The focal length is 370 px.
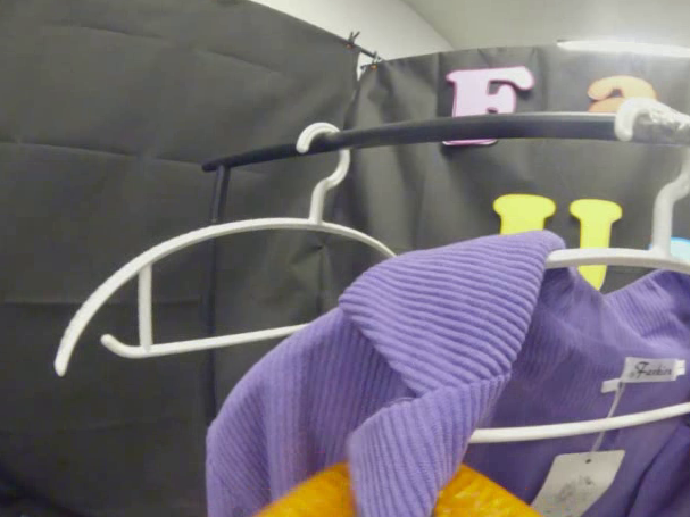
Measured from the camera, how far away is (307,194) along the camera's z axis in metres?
1.153

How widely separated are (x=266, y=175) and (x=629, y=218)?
1.026 m

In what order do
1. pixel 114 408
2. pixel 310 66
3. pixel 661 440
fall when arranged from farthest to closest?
1. pixel 310 66
2. pixel 114 408
3. pixel 661 440

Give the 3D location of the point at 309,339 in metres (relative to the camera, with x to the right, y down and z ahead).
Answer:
(-0.014, 0.036, 0.138)

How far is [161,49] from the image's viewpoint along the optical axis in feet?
2.647

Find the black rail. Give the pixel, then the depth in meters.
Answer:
[515, 126], 0.200 meters

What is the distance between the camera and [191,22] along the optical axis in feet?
2.805

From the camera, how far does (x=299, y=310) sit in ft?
3.418

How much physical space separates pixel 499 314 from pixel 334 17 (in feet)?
6.597

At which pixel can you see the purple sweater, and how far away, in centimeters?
(447, 353), 9.7 centimeters

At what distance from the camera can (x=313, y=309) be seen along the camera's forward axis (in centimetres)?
105.2

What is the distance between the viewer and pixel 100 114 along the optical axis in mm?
714

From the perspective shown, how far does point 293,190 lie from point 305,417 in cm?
104.7

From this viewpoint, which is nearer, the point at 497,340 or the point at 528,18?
the point at 497,340

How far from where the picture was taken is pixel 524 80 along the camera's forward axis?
0.913m

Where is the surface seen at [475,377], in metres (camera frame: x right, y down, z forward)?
(0.036, 0.038, 0.091)

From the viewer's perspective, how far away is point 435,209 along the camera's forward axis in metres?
1.028

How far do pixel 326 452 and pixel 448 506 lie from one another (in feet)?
0.215
